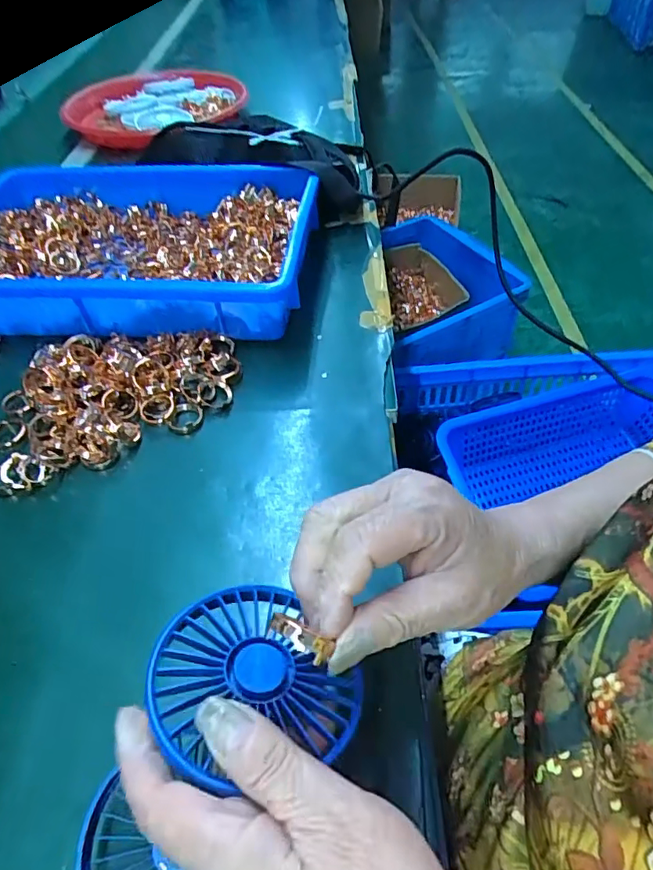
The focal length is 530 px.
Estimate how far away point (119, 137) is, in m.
0.741
